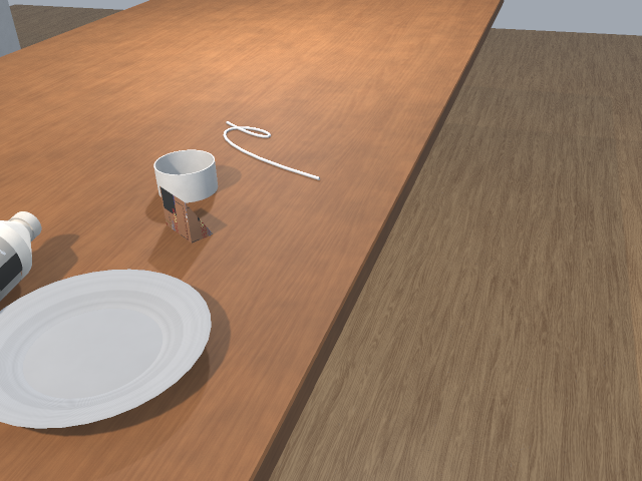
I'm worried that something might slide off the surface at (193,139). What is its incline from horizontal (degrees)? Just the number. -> 0
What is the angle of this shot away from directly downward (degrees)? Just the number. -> 58
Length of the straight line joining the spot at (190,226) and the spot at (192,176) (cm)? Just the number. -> 9.6
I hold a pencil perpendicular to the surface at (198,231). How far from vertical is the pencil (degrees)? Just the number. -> 90
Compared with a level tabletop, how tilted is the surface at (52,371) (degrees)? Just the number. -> 0
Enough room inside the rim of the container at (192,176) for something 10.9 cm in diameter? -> nope
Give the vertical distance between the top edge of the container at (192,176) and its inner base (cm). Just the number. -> 3.3
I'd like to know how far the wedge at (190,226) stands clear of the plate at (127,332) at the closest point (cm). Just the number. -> 8.1
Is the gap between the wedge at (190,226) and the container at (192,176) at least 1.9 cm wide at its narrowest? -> yep
